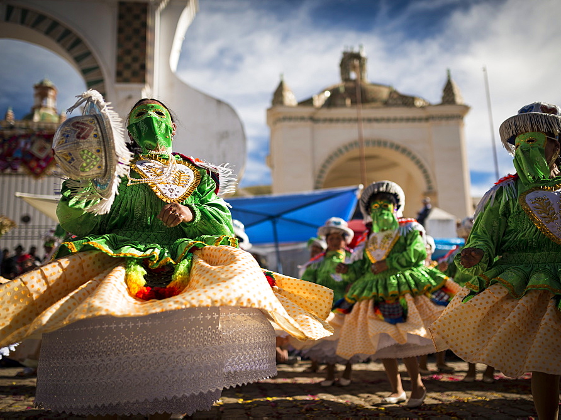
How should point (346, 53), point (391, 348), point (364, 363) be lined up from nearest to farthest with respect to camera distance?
point (391, 348), point (364, 363), point (346, 53)

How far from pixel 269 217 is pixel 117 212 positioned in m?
6.97

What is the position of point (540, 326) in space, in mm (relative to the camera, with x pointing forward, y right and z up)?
(2641, 1433, -641)

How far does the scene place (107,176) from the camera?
240 cm

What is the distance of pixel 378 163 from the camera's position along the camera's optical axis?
22176 mm

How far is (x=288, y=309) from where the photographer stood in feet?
8.57

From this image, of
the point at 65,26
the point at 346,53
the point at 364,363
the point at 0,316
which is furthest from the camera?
the point at 346,53

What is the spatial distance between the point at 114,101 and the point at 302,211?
4.30m

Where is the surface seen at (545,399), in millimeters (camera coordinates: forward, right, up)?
(2640, 1461, -1047)

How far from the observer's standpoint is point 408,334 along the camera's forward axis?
168 inches

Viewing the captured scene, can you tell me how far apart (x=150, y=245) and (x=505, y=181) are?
91.8 inches

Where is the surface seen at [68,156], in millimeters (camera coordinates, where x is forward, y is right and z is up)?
(2379, -1029, 263)

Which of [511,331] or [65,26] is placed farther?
[65,26]

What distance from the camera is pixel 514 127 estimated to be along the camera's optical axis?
3158mm

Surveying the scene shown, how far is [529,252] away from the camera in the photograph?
9.76 feet

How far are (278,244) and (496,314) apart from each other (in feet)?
25.9

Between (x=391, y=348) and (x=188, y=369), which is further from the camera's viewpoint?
(x=391, y=348)

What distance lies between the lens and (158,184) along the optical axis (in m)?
2.88

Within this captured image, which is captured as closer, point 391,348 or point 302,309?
point 302,309

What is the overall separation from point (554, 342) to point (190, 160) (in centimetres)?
237

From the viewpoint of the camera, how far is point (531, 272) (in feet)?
9.33

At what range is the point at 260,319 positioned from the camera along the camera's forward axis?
258cm

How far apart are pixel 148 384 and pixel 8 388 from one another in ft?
12.4
